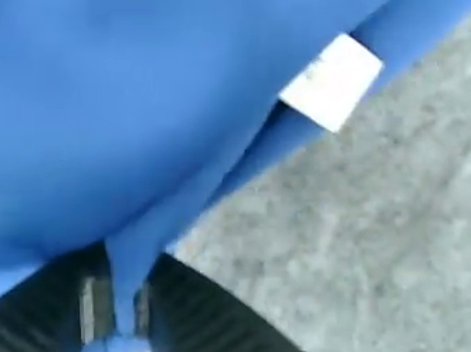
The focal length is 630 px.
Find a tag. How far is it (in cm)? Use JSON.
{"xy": [327, 90], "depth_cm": 12.0}
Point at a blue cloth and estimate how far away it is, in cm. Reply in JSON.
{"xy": [7, 41], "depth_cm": 12.3}
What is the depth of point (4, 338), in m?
0.101
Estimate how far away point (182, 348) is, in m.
0.101
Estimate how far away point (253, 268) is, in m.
0.153
